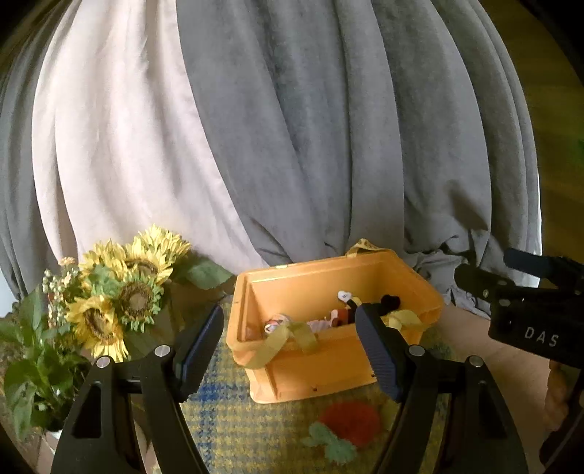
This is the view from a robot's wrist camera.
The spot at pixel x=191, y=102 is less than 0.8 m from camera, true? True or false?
true
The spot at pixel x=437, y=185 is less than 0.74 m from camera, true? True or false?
true
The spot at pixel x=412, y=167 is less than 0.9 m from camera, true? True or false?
true
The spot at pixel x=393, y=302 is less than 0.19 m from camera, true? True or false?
false
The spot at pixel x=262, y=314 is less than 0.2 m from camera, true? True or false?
false
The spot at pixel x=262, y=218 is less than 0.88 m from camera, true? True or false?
true
